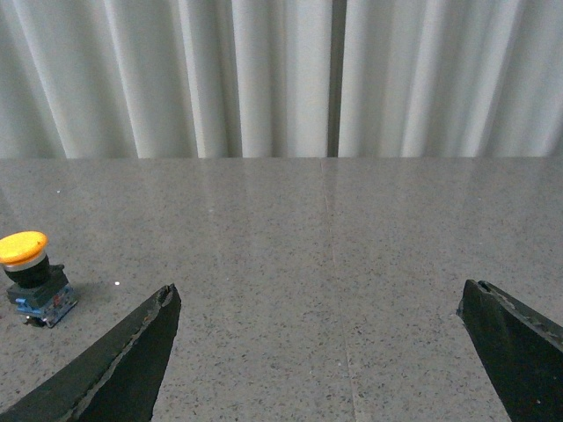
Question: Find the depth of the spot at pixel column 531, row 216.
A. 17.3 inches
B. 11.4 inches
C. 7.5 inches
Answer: A.

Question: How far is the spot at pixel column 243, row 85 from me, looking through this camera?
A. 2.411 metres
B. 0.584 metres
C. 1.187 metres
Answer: B.

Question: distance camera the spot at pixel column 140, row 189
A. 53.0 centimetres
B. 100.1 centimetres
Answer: A.

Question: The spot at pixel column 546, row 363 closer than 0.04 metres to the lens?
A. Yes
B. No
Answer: B.

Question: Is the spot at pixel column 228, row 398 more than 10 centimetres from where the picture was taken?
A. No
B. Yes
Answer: B.

